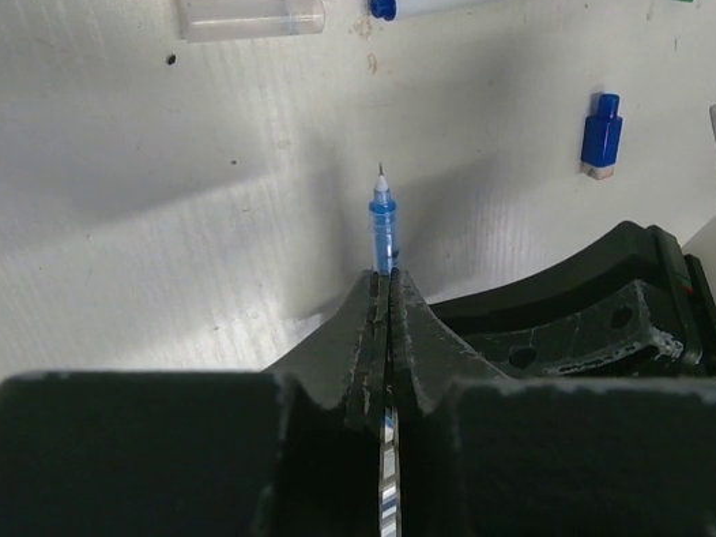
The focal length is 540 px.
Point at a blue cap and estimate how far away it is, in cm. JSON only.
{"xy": [603, 124], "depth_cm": 24.6}
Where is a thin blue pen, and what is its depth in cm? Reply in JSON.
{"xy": [383, 209], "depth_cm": 16.7}
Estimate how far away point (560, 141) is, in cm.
24.9
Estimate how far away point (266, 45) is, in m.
0.16
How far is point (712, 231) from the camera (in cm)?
17.3
